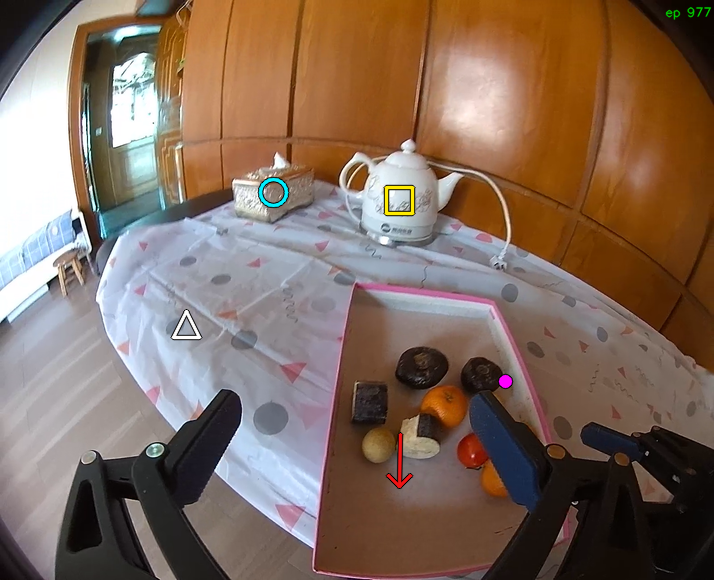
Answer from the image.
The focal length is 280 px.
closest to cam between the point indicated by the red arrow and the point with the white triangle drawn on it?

The point indicated by the red arrow.

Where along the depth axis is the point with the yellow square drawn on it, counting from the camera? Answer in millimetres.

About 443 mm.

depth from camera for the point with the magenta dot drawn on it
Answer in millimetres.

About 258 mm.

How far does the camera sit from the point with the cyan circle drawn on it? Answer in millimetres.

About 514 mm.

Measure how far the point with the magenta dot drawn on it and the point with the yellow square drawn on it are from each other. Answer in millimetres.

About 335 mm.

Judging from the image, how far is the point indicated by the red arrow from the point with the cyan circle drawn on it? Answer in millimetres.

About 546 mm.

